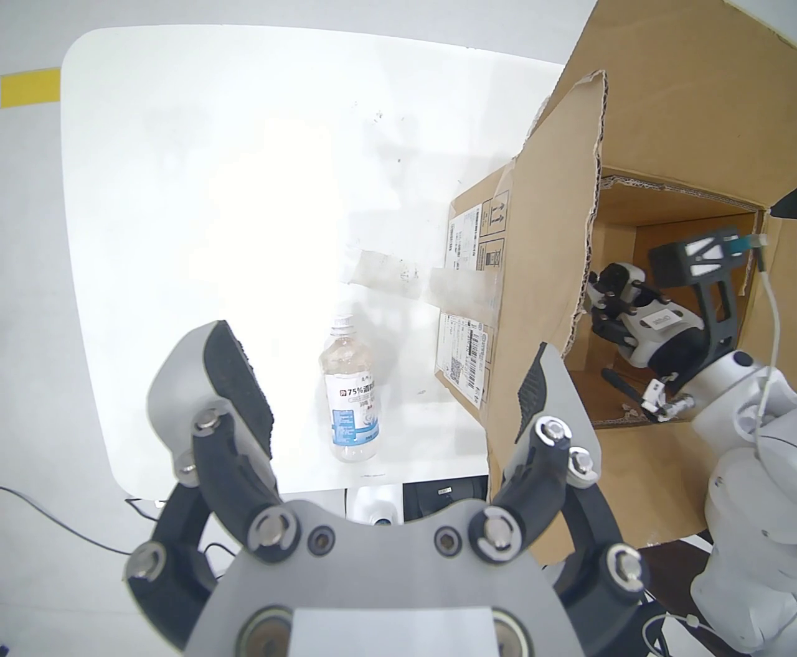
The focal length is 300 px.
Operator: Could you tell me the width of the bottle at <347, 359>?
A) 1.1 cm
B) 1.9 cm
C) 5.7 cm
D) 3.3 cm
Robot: C) 5.7 cm
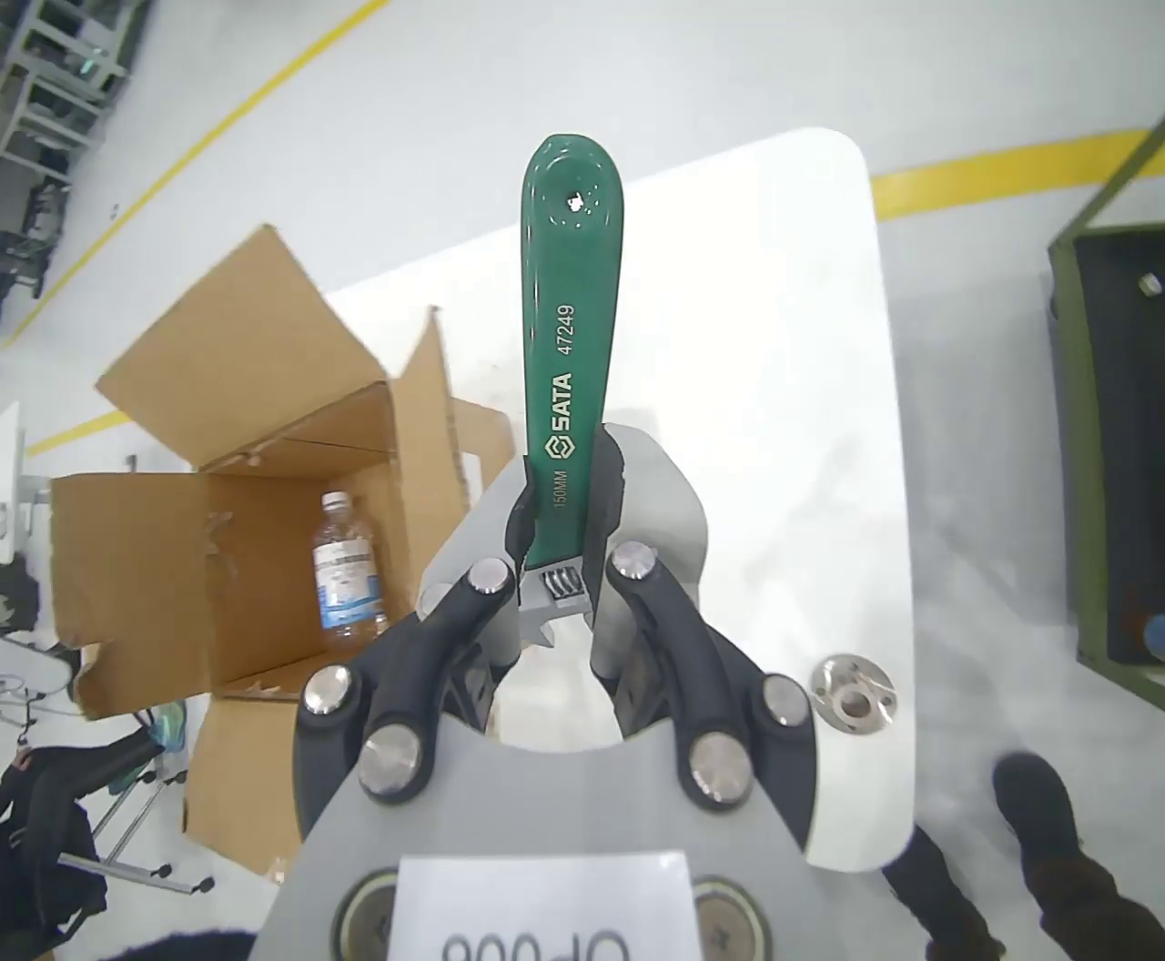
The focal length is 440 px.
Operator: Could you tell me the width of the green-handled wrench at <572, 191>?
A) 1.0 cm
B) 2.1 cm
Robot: B) 2.1 cm
